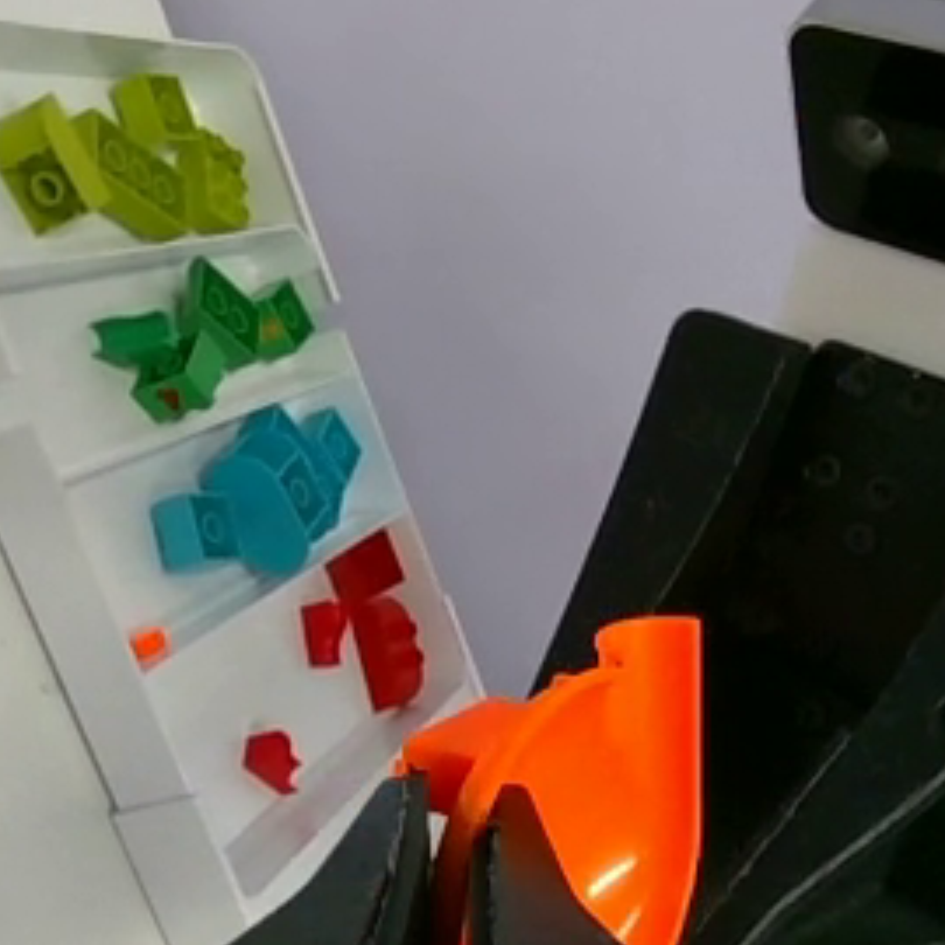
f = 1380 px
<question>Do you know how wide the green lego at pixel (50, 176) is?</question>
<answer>0.036 metres</answer>
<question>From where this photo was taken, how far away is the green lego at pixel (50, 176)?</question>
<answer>0.559 metres</answer>
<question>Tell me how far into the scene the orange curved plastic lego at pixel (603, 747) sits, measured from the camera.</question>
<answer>0.152 metres</answer>
